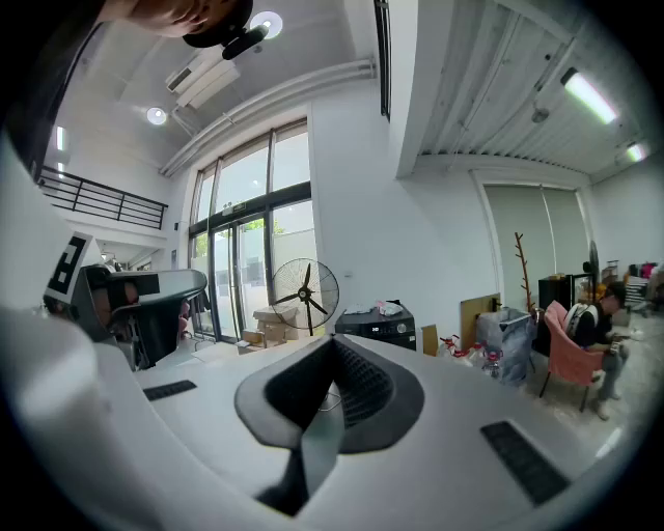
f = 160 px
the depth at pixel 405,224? around 86.0 inches
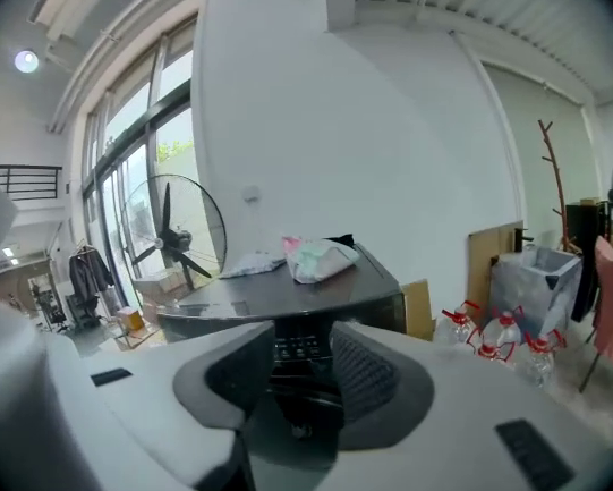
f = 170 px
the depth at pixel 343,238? around 35.3 inches
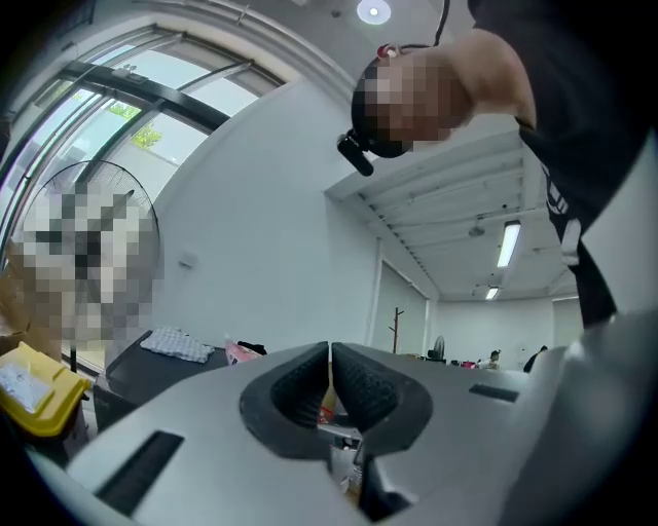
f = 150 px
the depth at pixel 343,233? around 83.2 inches
